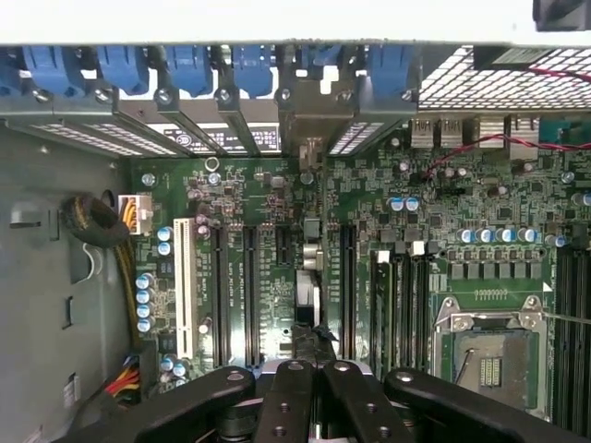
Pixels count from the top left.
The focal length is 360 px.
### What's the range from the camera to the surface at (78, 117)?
12.5 cm

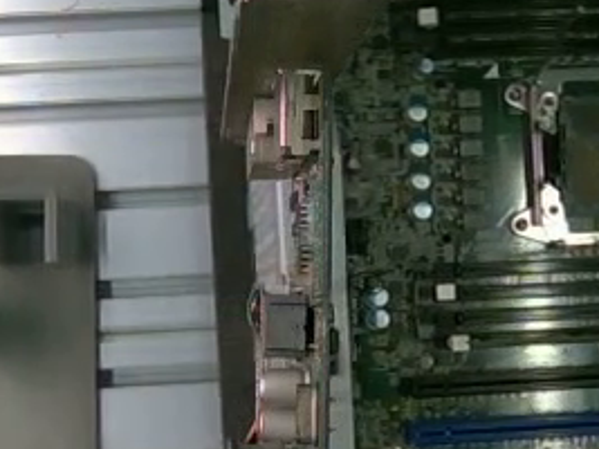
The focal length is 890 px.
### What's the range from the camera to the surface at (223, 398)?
37.6 cm

